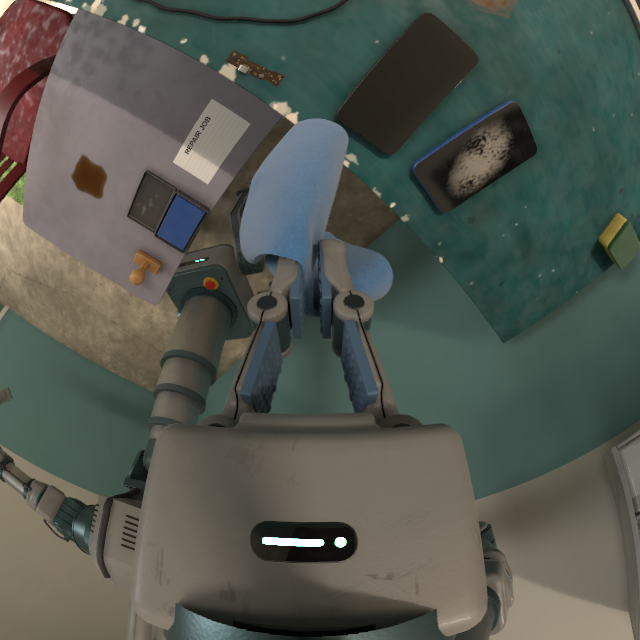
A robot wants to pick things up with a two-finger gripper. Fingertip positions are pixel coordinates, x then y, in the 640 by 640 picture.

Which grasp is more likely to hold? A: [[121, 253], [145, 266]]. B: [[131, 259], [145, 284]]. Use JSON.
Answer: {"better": "B", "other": "slips"}

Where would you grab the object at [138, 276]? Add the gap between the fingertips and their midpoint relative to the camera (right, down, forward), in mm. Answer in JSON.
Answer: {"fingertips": [[127, 263], [154, 281]], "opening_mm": 69, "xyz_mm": [-358, -95, 487]}

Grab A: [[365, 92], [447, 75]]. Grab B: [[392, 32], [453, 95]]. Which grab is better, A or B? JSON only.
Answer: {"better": "B", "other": "too_narrow"}

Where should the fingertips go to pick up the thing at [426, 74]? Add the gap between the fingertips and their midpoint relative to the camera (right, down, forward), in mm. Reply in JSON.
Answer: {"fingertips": [[369, 53], [441, 111]], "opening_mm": 90, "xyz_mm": [83, -224, 193]}

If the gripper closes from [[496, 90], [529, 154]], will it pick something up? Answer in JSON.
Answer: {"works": false, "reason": "off_balance"}

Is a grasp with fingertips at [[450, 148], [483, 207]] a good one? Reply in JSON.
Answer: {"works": false, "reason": "finger_hits_object"}

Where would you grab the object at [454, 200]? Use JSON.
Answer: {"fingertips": [[457, 122], [493, 186]]}

